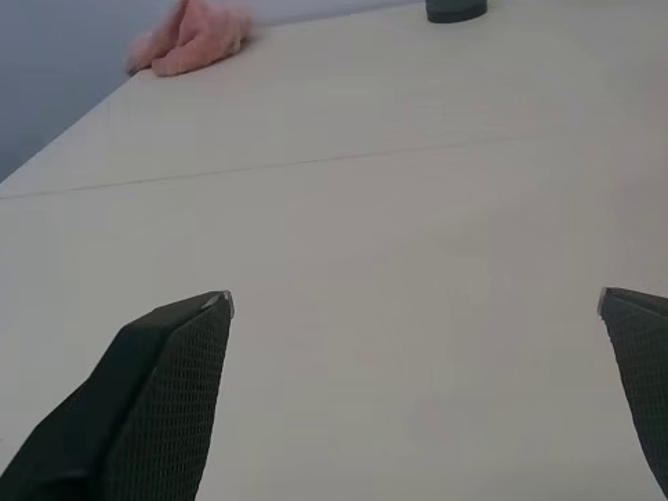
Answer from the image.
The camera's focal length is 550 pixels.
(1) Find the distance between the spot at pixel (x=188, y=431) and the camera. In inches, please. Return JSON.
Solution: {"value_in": 3.2}
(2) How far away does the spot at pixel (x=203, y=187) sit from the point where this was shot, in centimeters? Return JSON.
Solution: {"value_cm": 37.1}
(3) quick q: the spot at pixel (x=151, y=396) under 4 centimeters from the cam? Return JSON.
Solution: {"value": false}
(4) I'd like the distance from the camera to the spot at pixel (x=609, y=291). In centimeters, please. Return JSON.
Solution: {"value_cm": 10.0}
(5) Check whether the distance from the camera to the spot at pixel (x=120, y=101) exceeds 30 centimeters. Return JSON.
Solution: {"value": true}
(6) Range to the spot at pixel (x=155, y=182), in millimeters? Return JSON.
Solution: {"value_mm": 397}
